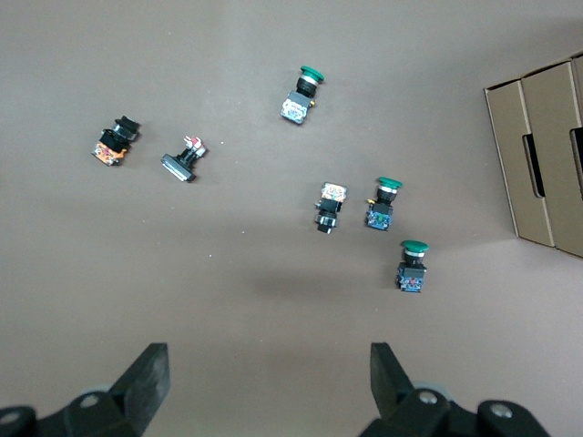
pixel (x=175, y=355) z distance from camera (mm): 606
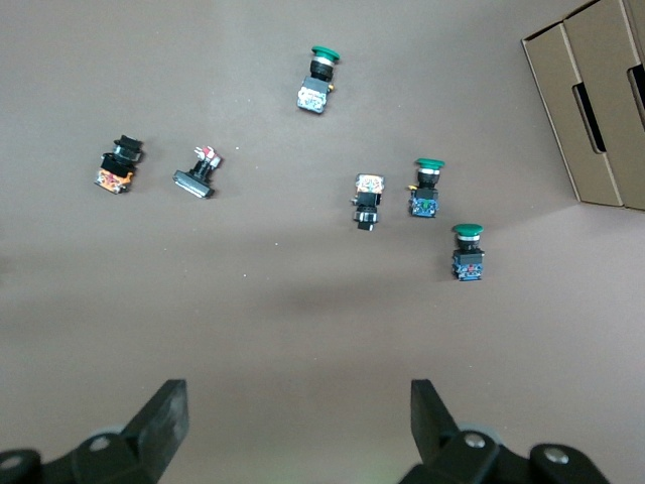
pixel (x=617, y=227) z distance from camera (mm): 564
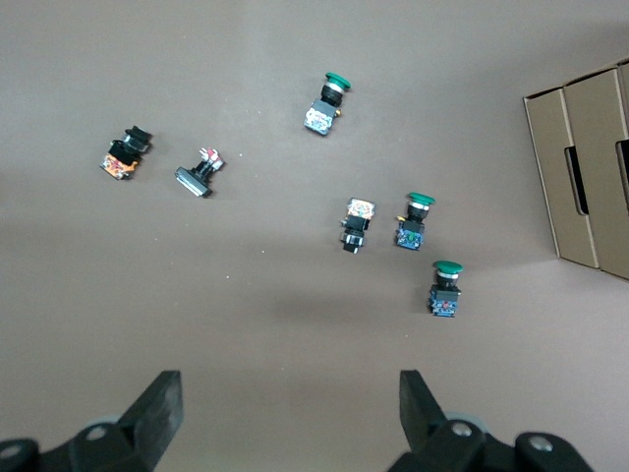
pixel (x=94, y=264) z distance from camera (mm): 577
